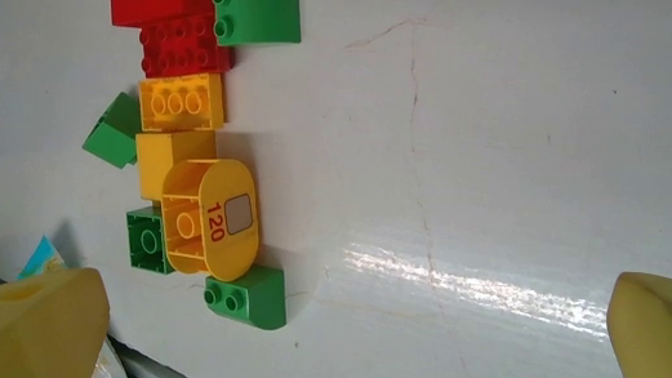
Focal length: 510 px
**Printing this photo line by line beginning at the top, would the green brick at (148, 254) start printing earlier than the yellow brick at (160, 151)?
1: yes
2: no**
2: no

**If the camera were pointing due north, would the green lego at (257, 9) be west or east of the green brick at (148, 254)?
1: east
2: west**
1: east

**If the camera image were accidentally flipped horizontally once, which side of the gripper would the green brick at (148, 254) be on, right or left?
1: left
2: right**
2: right

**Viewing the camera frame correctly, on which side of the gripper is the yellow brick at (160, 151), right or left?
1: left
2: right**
1: left

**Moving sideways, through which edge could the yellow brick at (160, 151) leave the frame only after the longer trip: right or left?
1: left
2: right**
2: right

